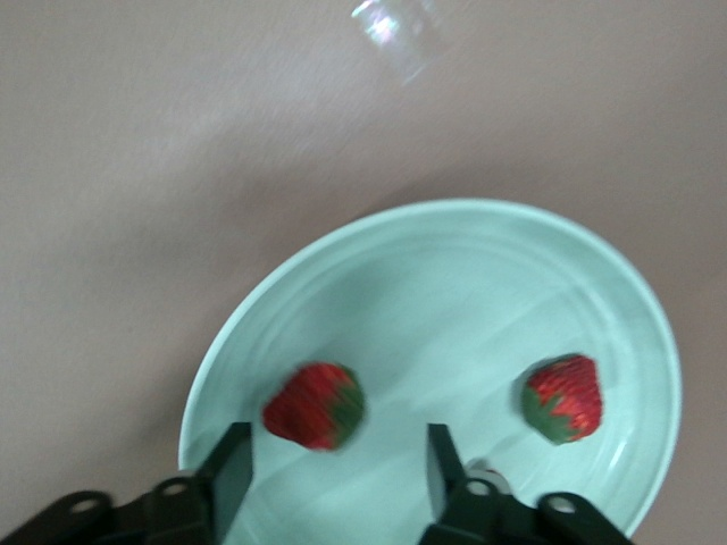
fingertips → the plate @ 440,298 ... 68 mm.
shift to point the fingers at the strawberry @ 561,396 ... 87 mm to the right; 14 mm up.
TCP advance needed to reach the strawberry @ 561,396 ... 10 mm.
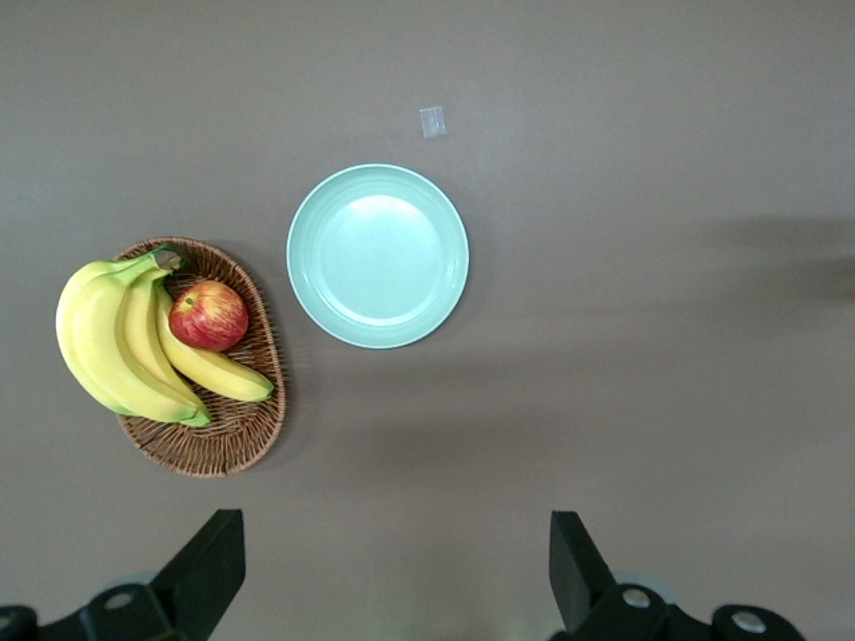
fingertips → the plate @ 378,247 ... 441 mm.
